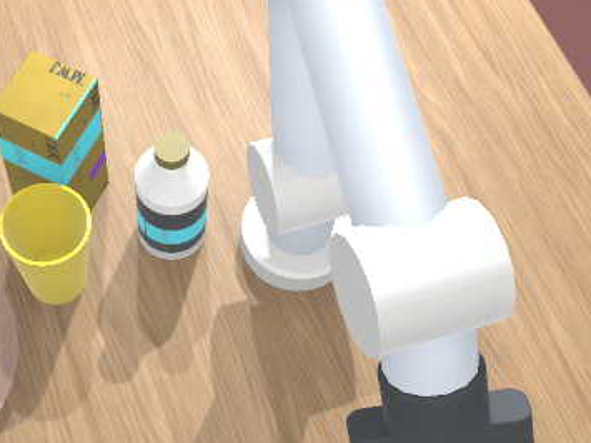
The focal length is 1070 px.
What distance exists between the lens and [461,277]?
64.5 cm

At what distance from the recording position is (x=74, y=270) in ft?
2.984

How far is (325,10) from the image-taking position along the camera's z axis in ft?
2.277

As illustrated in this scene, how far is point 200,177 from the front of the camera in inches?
36.08

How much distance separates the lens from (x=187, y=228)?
957 mm

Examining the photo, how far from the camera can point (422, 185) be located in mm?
666

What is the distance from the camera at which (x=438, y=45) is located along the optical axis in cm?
115.1
